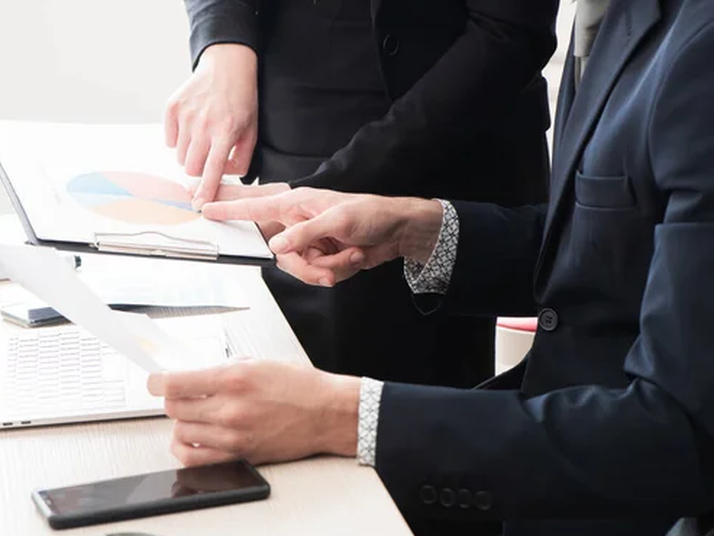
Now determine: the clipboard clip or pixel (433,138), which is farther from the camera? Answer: Pixel (433,138) is deeper.
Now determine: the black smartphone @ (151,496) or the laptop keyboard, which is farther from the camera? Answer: The laptop keyboard is deeper.
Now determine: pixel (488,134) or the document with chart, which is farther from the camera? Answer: Pixel (488,134) is deeper.
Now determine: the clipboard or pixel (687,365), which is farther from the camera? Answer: The clipboard is deeper.
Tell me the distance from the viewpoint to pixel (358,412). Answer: That's 1.31 m.
